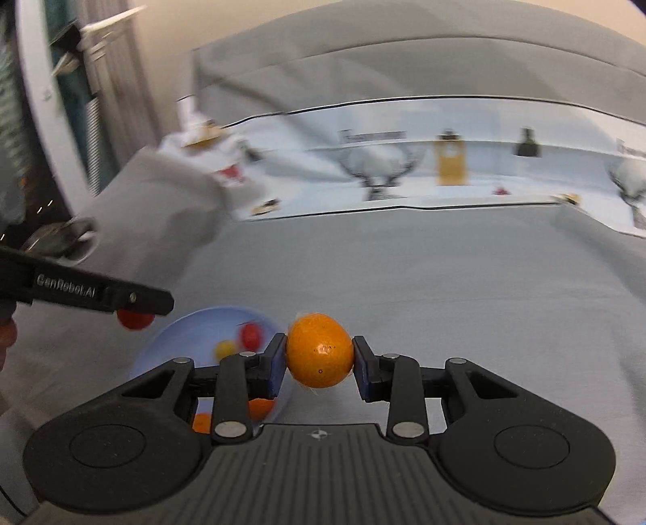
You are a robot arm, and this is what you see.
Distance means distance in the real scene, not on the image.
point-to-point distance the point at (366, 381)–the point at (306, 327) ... 0.043 m
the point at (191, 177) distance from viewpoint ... 0.480 m
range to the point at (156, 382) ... 0.077 m
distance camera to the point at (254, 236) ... 0.544 m
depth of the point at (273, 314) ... 0.389 m
